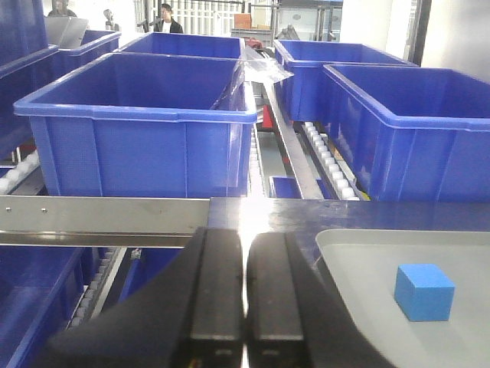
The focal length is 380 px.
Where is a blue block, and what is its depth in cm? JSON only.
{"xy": [424, 290], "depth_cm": 31.9}
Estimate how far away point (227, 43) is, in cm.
131.2
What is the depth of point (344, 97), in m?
0.81
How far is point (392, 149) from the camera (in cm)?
58.4
